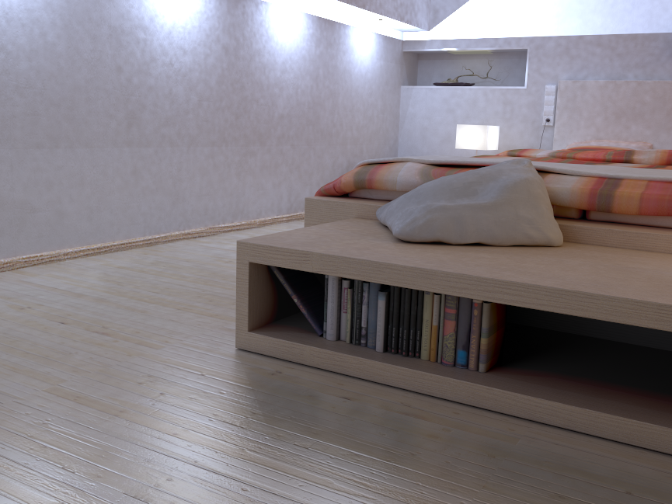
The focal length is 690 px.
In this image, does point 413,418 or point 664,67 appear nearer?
point 413,418

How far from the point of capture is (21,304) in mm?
2307

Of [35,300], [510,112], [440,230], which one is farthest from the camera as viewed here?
[510,112]

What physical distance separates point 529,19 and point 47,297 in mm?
3940

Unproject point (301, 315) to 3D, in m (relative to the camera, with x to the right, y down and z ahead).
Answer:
(-0.10, 0.19, 2.07)

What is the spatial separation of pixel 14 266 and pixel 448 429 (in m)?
2.05

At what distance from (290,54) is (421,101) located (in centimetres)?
157

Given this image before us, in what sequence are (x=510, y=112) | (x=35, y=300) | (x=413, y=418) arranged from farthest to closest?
(x=510, y=112) > (x=35, y=300) > (x=413, y=418)

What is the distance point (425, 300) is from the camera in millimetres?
1689

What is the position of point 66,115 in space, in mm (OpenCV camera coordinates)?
(-1139, -578, 2931)

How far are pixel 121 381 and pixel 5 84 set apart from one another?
5.22 ft

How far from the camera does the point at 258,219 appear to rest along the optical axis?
13.5 ft

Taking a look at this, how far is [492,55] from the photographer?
5.41m

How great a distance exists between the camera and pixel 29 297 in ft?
7.83

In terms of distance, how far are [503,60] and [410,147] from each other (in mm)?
991

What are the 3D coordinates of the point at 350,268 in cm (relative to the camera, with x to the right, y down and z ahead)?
(4, 4, 170)

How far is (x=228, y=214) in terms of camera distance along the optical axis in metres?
3.90

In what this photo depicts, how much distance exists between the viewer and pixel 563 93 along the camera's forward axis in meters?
4.78

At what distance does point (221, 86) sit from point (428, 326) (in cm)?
244

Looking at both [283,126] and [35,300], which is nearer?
[35,300]

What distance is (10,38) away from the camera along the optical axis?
268 cm

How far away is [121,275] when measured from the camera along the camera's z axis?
2.77 meters

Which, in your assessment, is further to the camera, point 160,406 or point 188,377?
point 188,377
